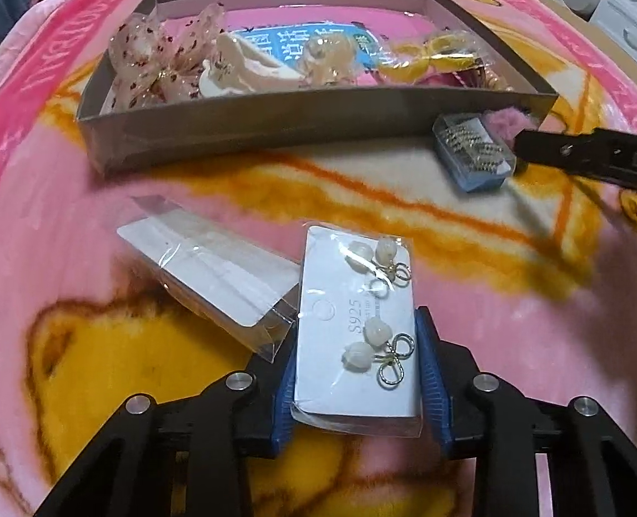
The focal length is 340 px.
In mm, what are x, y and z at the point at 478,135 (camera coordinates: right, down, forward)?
(87, -68, 166)

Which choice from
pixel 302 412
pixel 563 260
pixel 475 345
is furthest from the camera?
pixel 563 260

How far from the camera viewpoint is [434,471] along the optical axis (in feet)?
0.325

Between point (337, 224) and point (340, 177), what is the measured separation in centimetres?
3.0

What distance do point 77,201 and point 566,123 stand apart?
1.213 ft

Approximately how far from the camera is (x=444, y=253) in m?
0.146

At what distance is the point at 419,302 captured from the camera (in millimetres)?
131

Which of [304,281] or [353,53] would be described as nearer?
[304,281]

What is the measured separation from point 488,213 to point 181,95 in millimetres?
184

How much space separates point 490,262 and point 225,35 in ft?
0.616

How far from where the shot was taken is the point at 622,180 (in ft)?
0.302

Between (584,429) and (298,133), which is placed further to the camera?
(298,133)

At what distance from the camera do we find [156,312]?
123 mm

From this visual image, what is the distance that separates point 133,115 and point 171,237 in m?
0.065

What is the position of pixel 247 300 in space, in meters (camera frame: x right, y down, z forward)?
(-0.022, 0.013, 0.106)

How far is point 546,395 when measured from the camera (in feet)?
0.373

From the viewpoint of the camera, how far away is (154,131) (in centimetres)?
14.4

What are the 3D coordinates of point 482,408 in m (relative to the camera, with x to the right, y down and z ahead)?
(0.037, 0.036, 0.068)

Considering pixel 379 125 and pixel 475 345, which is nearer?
pixel 475 345

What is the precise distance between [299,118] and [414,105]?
62mm

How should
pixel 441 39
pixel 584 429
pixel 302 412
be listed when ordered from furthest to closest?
pixel 441 39 → pixel 302 412 → pixel 584 429

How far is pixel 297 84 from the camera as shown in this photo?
17.0 centimetres

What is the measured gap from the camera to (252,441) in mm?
67
